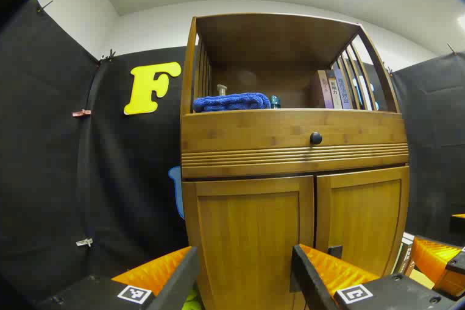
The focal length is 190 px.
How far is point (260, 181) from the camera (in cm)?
39.4
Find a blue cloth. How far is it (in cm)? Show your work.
Location: (247, 100)
Opposite edges: (193, 104), (269, 100)
Apparent size = √((269 - 193)² + (104 - 100)²) = 76 px
Physical size ≈ 19.0 cm
Distance from the camera = focal length · physical size / apparent size = 190 · 19.0 / 76 = 47.5 cm
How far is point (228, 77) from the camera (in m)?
0.82
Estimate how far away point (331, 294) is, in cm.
6.9
